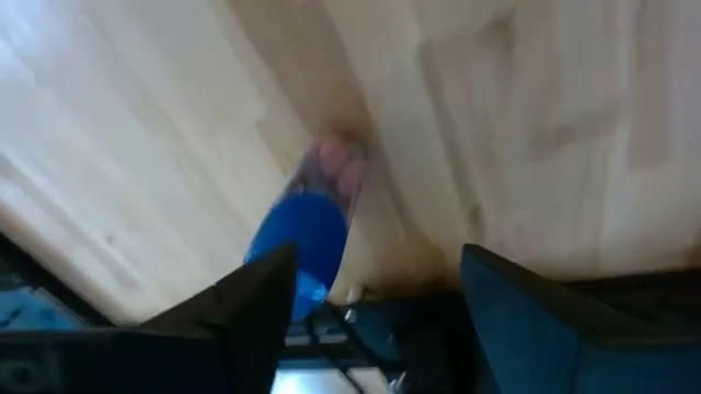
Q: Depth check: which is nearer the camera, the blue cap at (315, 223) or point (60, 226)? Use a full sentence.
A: Of the blue cap at (315, 223) and point (60, 226), the one in front from the camera's view is the blue cap at (315, 223).
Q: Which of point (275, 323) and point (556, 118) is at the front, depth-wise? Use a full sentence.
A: Between point (275, 323) and point (556, 118), the one that comes first in depth is point (275, 323).
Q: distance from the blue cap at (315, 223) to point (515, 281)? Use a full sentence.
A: Measured in 3D, the distance from the blue cap at (315, 223) to point (515, 281) is 8.9 cm.
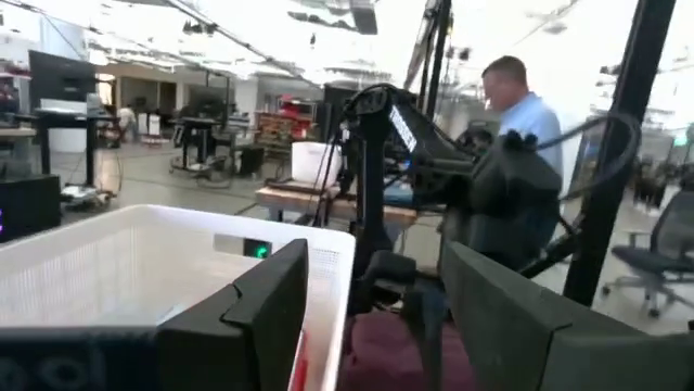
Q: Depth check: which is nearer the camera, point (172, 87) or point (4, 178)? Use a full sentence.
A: Of point (172, 87) and point (4, 178), the one in front from the camera's view is point (4, 178).
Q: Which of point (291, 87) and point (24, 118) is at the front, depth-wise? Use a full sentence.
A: Between point (291, 87) and point (24, 118), the one that comes first in depth is point (24, 118).
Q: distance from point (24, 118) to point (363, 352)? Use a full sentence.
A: Measured in 3D, the distance from point (24, 118) to point (363, 352) is 442.8 cm.
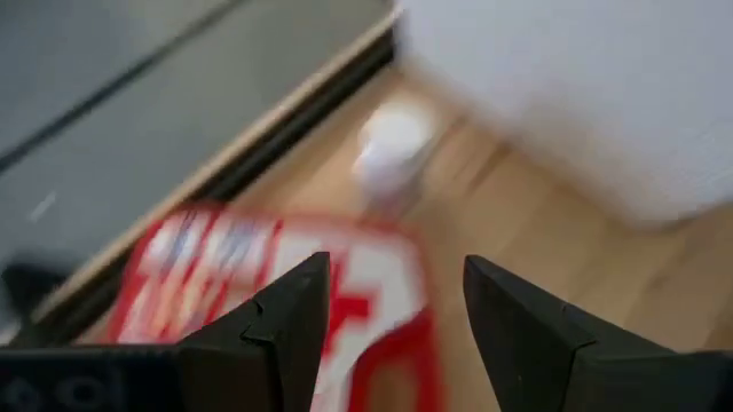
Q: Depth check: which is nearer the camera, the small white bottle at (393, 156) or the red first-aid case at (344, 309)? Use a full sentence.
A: Of the small white bottle at (393, 156) and the red first-aid case at (344, 309), the one in front from the camera's view is the red first-aid case.
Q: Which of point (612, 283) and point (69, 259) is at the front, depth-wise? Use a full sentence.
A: Between point (612, 283) and point (69, 259), the one that comes first in depth is point (612, 283).
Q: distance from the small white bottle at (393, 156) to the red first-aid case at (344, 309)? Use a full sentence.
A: Measured in 3D, the distance from the small white bottle at (393, 156) to the red first-aid case at (344, 309) is 9.3 cm.
